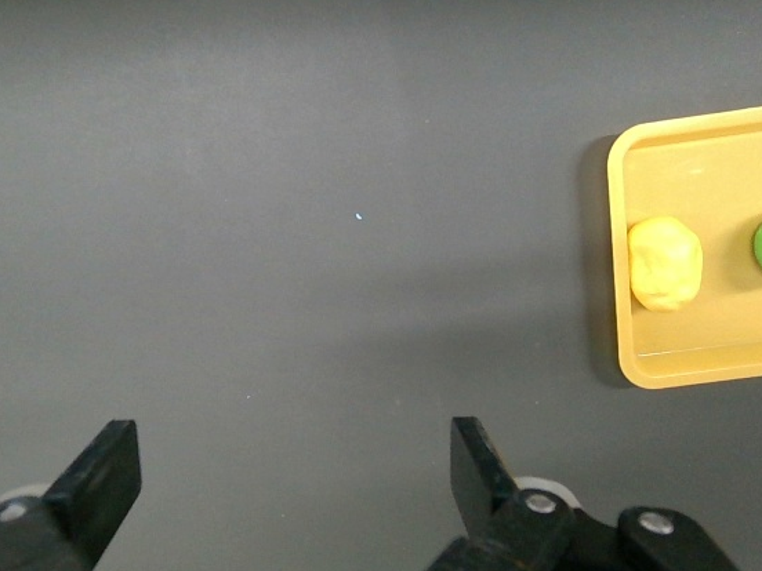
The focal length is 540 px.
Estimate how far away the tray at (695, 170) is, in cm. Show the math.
True span ~ 26.0 cm
Edges: (686, 117), (699, 382)
Span in pixels = sqrt((699 - 686)**2 + (382 - 117)**2) = 265 px
Depth = focal length * true span / span in pixels = 540 * 26.0 / 265 = 53.0 cm
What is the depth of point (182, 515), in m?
0.591
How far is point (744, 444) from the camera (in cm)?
56.6
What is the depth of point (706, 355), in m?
0.543
